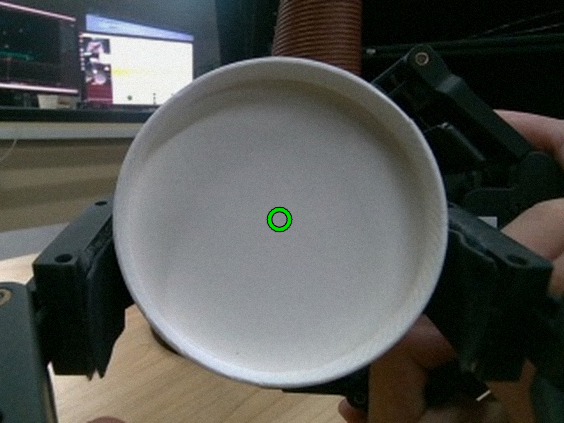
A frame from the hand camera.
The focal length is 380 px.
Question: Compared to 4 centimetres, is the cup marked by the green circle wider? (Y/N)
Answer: Y.

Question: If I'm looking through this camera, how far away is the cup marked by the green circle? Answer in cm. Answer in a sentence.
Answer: The depth is 8.9 centimetres.

